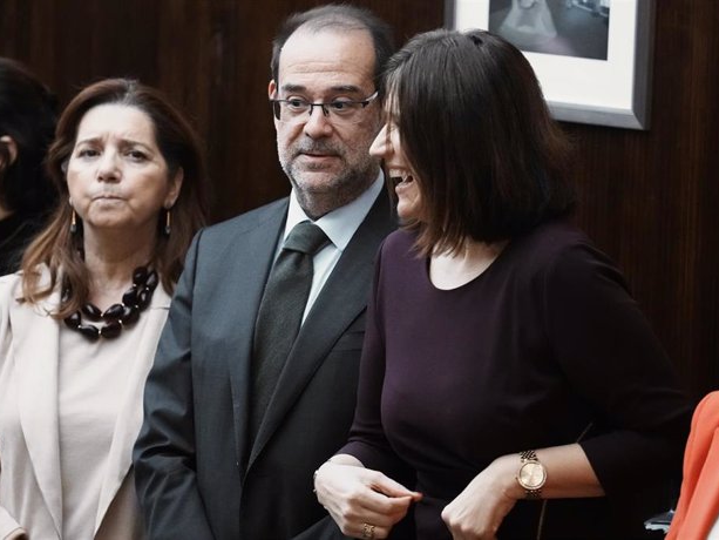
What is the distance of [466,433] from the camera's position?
548 cm

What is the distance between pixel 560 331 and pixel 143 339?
2072 millimetres

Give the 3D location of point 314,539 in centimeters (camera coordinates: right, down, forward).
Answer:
(-9, 55, 619)

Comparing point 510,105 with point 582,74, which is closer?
point 510,105

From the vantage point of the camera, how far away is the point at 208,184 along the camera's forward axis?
25.9 ft

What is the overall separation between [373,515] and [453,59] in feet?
2.80

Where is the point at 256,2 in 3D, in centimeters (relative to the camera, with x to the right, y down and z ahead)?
(-29, -75, 858)

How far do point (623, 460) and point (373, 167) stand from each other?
1611 millimetres

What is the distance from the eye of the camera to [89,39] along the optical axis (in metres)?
8.88

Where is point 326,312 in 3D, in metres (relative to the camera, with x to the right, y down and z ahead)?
(-0.07, 0.09, 6.45)

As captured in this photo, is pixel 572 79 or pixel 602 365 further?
pixel 572 79

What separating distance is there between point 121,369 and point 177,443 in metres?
0.64

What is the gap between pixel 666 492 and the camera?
685cm

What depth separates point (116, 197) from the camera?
7424 mm

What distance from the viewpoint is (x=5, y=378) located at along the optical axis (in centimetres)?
733

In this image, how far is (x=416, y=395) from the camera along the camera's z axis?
5597 millimetres

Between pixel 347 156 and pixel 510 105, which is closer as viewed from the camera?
pixel 510 105

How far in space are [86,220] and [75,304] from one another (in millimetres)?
226

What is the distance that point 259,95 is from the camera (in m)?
8.62

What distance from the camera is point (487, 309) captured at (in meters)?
5.53

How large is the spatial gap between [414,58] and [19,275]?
2201mm
